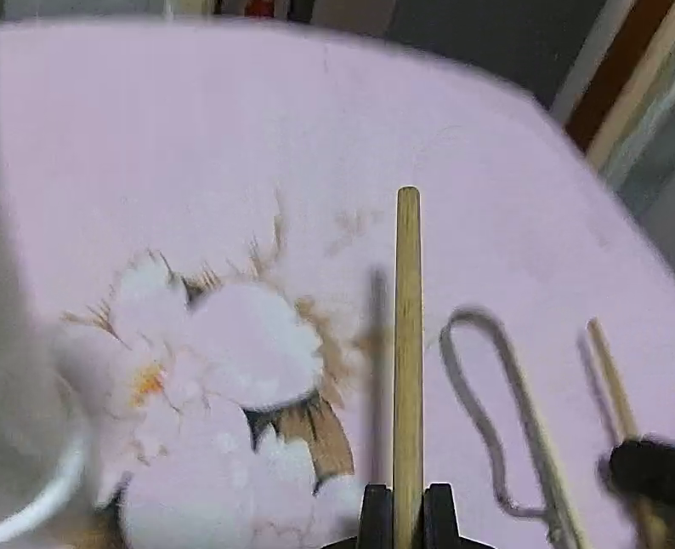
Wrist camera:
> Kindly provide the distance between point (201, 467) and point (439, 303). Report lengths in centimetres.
Roughly 11.3 centimetres in a straight line.
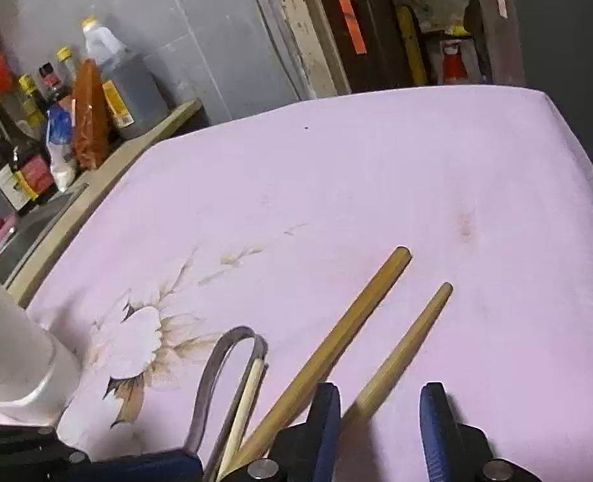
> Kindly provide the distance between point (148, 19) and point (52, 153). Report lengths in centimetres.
Roughly 29.4 centimetres in a straight line.
